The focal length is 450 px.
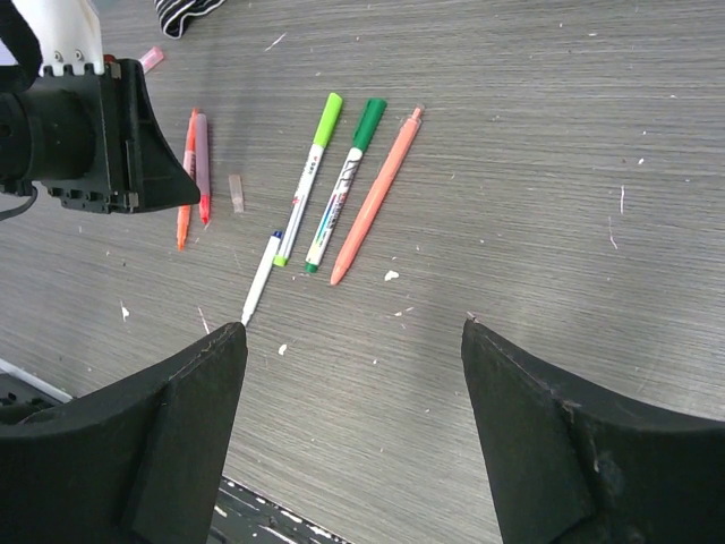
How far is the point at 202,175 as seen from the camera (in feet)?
1.325

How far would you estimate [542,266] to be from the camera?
0.917 feet

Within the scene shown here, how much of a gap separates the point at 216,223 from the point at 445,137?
0.694 feet

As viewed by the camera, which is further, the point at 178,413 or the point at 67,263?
the point at 67,263

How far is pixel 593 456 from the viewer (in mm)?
66

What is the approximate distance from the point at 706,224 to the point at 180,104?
0.438 meters

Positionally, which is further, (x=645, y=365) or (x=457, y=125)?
(x=457, y=125)

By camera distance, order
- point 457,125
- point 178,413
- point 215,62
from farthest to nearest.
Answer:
point 215,62, point 457,125, point 178,413

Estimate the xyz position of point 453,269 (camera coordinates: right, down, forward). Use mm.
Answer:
(66, -6, 303)

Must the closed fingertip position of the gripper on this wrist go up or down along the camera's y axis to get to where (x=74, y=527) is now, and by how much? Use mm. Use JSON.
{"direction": "down", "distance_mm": 19}

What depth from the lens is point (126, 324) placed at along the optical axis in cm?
43.3

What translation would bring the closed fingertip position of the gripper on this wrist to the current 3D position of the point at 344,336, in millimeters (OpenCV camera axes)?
(-6, 26, 182)

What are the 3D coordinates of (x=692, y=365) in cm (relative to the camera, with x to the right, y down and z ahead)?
(18.4, 4.8, 24.1)

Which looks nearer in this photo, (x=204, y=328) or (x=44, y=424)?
(x=44, y=424)

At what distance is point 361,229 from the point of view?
0.327 metres

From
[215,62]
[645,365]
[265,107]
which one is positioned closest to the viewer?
[645,365]

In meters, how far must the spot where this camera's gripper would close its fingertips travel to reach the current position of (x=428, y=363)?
0.167

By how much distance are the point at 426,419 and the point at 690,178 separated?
0.215 metres

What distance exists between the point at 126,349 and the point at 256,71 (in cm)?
28.9

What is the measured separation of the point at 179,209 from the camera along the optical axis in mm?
408

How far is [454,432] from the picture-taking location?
290 millimetres

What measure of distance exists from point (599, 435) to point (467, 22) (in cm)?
33.2

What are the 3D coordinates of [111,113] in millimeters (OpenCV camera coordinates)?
(-152, -102, 274)

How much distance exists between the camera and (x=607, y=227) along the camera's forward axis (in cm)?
26.7

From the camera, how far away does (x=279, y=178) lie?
0.374m

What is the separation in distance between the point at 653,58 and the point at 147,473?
33.2 centimetres

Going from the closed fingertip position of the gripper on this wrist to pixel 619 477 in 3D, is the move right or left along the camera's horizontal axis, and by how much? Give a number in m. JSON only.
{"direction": "right", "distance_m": 0.038}
